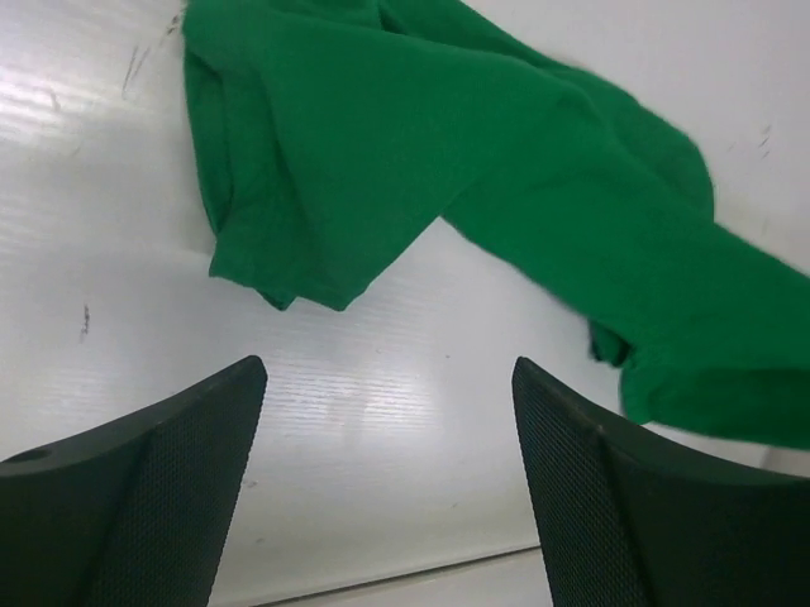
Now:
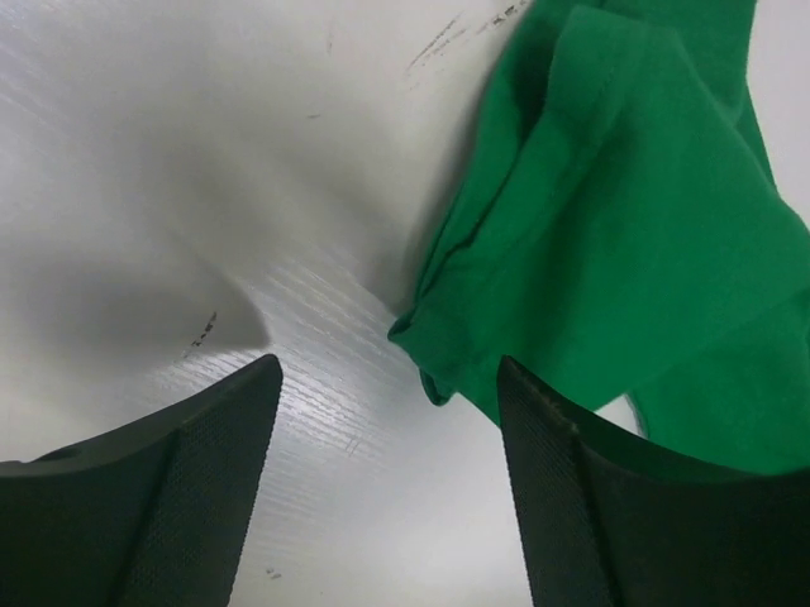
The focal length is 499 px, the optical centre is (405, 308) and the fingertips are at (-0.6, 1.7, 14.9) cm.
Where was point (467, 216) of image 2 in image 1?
[219, 172]
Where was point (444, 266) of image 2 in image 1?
[230, 210]
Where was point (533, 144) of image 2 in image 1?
[227, 103]
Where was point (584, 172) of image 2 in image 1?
[264, 108]
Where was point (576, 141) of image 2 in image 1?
[245, 88]
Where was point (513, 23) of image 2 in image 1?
[181, 27]
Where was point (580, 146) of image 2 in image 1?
[249, 90]
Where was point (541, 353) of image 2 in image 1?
[315, 240]
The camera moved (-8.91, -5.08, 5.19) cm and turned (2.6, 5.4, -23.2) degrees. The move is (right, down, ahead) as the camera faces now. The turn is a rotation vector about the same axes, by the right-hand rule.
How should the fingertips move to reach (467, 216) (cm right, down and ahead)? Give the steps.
Same point in image 1: (219, 172)
Lens distortion: small
With the camera's turn undone = (219, 172) rotated by (-2.6, -5.4, 23.2) degrees = (235, 119)
Parallax in x = 235 − 467 = -232 px
Pixels from centre = 235 − 405 = -170 px
Depth = (focal length × move right − pixels from centre × move ahead) / parallax = (499 × (-8.91) − (-170) × 5.19) / (-232) = (-4446.09 − (-882.3)) / (-232) = -3563.79 / (-232) = 15.4 cm
Right of the camera = (x − centre x) × depth / focal length = (467 − 405) × 15.4 / 499 = 1.9 cm
Down from the camera = (y − centre y) × depth / focal length = (216 − 308) × 15.4 / 499 = -2.8 cm
From the fingertips = (right, down, depth) − fingertips = (1.9, -2.8, 15.4) − (-0.6, 1.7, 14.9) = (2.5, -4.5, 0.5) cm
Between the fingers? no
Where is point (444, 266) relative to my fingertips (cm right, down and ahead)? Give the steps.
Same point in image 1: (230, 210)
Lens distortion: small
With the camera's turn undone = (230, 210) rotated by (-2.6, -5.4, 23.2) degrees = (229, 158)
Parallax in x = 229 − 444 = -215 px
Pixels from centre = 229 − 405 = -176 px
Depth = (focal length × move right − pixels from centre × move ahead) / parallax = (499 × (-8.91) − (-176) × 5.19) / (-215) = (-4446.09 − (-913.44)) / (-215) = -3532.65 / (-215) = 16.4 cm
Right of the camera = (x − centre x) × depth / focal length = (444 − 405) × 16.4 / 499 = 1.3 cm
Down from the camera = (y − centre y) × depth / focal length = (266 − 308) × 16.4 / 499 = -1.4 cm
From the fingertips = (right, down, depth) − fingertips = (1.3, -1.4, 16.4) − (-0.6, 1.7, 14.9) = (1.9, -3.1, 1.5) cm
Between the fingers? no
